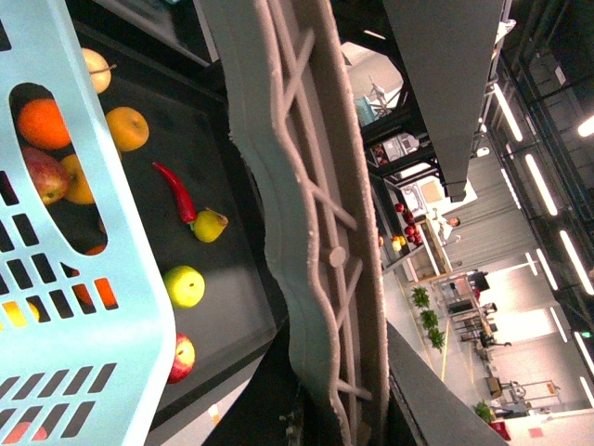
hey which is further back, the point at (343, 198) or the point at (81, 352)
the point at (81, 352)
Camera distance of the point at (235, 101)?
approximately 66 mm
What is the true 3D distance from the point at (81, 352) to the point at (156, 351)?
approximately 51 mm
